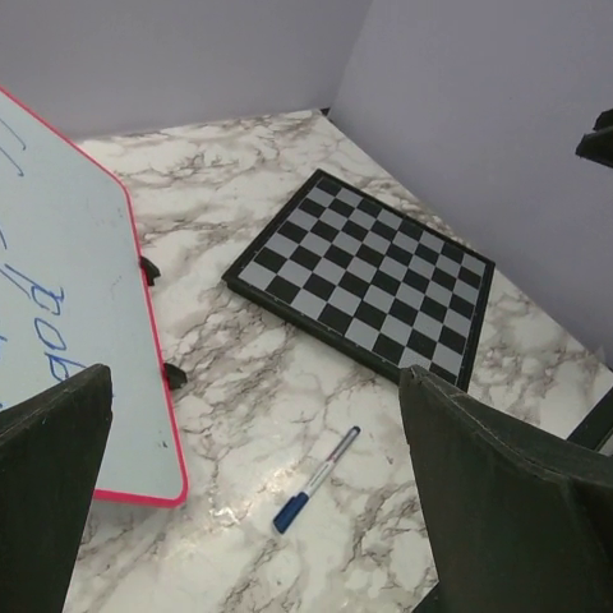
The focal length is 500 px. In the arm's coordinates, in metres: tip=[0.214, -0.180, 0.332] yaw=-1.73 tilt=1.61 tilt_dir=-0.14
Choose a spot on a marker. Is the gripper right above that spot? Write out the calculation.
Marker: pixel (284, 517)
Where the gripper would land: (151, 610)
Error right in the picture ~ 0.103 m
Error up in the picture ~ 0.078 m
Picture right, in the arm's axes = (cos(yaw), sin(yaw)) = (cos(-1.73), sin(-1.73)) = (-0.159, -0.987)
Picture up, in the arm's axes = (-sin(yaw), cos(yaw)) = (0.987, -0.159)
Move = error right * picture right + error up * picture up = 0.103 * (-0.159, -0.987) + 0.078 * (0.987, -0.159) = (0.061, -0.114) m
New position = tip + move = (0.214, -0.180) + (0.061, -0.114) = (0.275, -0.294) m
Distance to move = sqrt(0.061**2 + (-0.114)**2) = 0.129 m
Lined up (within 0.02 m)? 0.129 >= 0.02, so no
